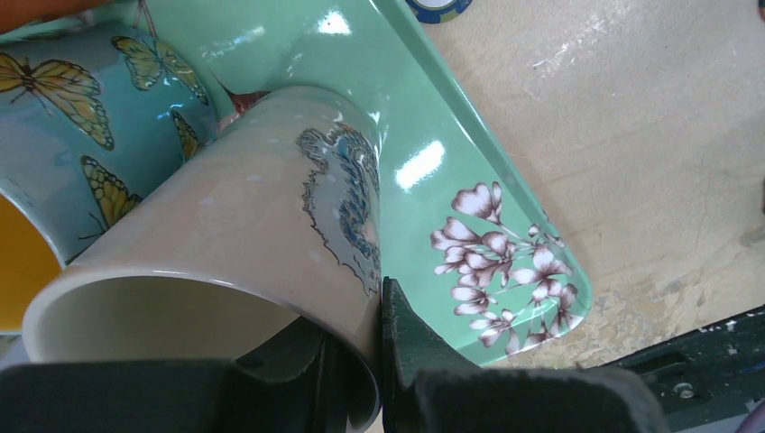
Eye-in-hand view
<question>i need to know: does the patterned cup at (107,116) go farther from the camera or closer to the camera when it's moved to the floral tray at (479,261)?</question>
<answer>farther</answer>
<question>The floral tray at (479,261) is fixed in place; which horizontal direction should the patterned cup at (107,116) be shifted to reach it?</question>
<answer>right</answer>
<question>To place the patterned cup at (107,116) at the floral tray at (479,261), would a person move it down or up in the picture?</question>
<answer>down</answer>
